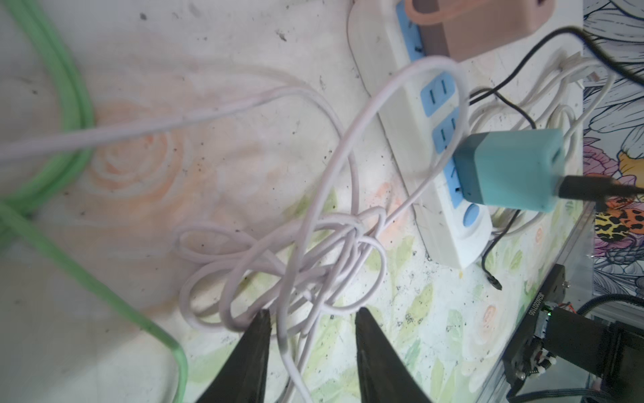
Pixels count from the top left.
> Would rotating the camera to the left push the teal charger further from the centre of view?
yes
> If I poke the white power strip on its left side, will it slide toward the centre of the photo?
no
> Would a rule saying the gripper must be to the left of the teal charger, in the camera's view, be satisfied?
yes
